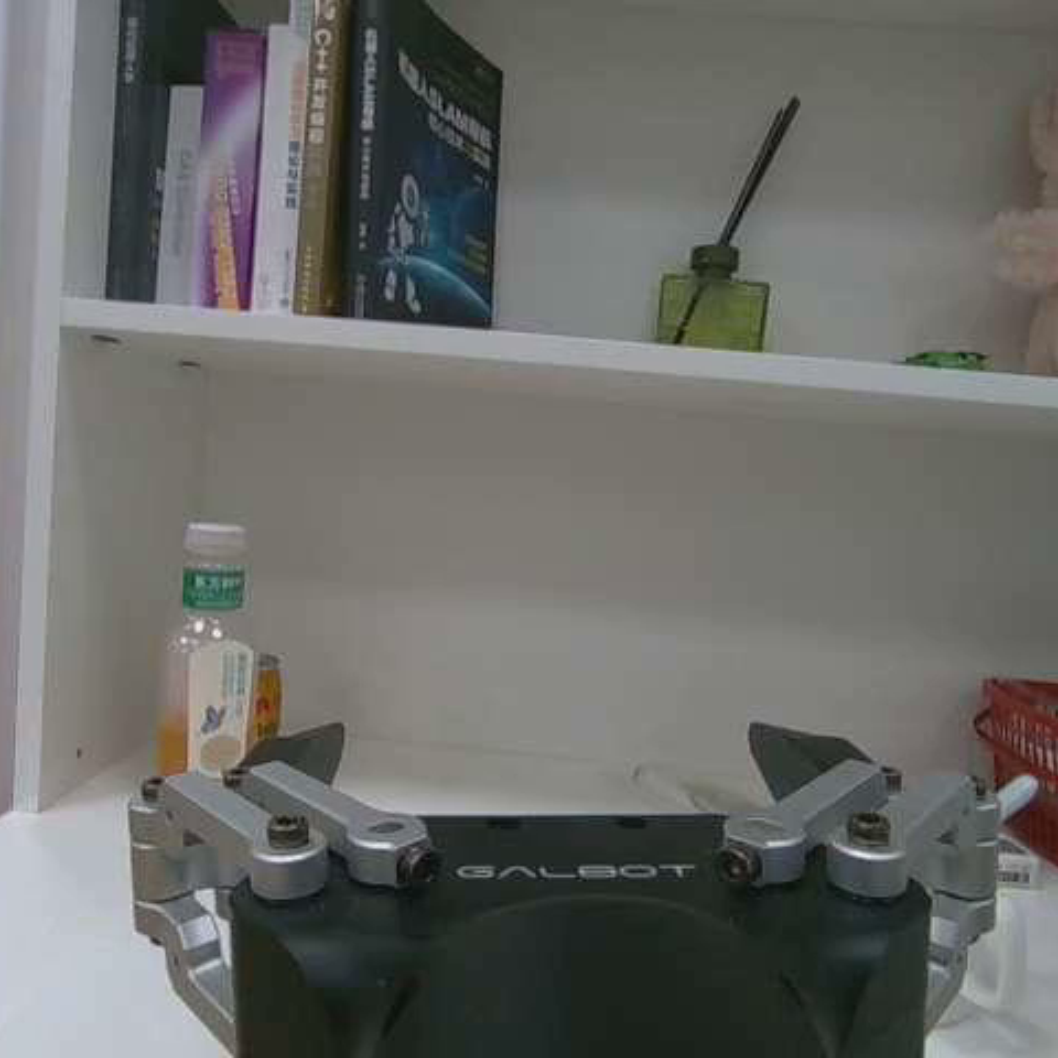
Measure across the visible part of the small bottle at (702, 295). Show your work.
Physical size: about 8.7 cm
Endpoints: (660, 291), (767, 301)
Apparent size = sqrt((767 - 660)^2 + (301 - 291)^2) = 107 px
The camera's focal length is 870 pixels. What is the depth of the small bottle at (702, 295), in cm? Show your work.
Depth = focal length * physical size / apparent size = 870 * 8.7 / 107 = 70.7 cm
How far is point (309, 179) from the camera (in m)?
0.574
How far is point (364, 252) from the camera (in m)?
0.577
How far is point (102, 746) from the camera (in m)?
0.653
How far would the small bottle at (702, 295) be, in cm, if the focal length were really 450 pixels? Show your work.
Depth = focal length * physical size / apparent size = 450 * 8.7 / 107 = 36.6 cm
